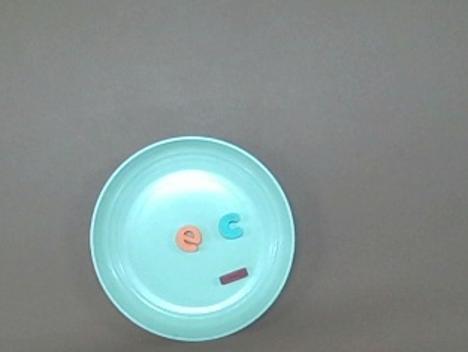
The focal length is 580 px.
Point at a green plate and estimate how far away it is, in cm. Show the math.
Location: (196, 282)
Edge pixels: (90, 238), (293, 238)
Size in the image = 293 - 90 = 203 px
Actual size ≈ 19.6 cm
Distance from the camera = focal length × actual size / size in the image = 580 × 19.6 / 203 = 56.0 cm
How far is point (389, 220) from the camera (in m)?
0.58
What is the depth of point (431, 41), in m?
0.56
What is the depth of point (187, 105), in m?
0.57
